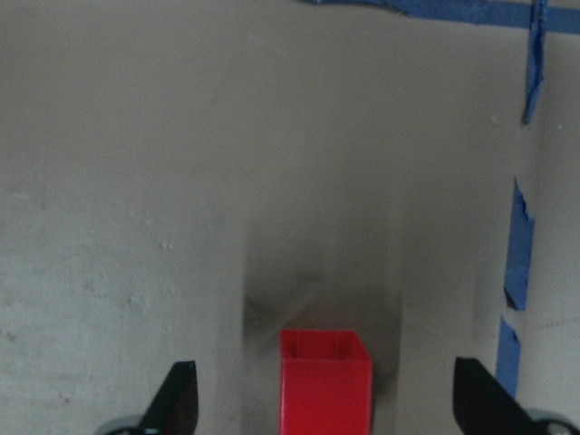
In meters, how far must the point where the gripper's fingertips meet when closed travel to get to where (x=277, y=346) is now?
0.02

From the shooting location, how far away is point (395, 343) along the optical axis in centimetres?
17.5

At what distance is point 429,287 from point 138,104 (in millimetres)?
138

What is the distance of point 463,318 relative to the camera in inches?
6.92

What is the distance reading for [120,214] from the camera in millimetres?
166

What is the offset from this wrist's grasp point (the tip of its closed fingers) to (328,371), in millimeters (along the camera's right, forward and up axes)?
(1, -18, 6)

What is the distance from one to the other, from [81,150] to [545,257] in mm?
193

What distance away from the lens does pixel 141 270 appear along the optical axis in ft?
0.55

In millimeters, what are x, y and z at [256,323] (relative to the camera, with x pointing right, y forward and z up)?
(-15, 172, -43)

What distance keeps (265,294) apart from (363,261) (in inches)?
1.66

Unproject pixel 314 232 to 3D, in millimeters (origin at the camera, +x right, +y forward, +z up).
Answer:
(9, 170, -6)

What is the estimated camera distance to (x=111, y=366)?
17.0 centimetres

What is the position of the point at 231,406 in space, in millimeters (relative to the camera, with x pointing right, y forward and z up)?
(-25, 174, -78)

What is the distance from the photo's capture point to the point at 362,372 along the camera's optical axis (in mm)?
143

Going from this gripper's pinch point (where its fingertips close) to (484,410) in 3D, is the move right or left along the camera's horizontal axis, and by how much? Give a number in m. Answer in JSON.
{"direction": "right", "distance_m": 0.044}

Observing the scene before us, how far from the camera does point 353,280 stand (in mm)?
172

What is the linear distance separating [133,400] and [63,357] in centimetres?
3.3

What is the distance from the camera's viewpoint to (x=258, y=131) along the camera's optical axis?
6.55 inches

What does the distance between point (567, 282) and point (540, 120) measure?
0.225 ft

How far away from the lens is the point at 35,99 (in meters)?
0.16

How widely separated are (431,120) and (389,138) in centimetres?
1.9

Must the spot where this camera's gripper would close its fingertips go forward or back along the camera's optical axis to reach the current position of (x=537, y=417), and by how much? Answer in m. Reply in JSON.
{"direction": "forward", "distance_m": 0.020}
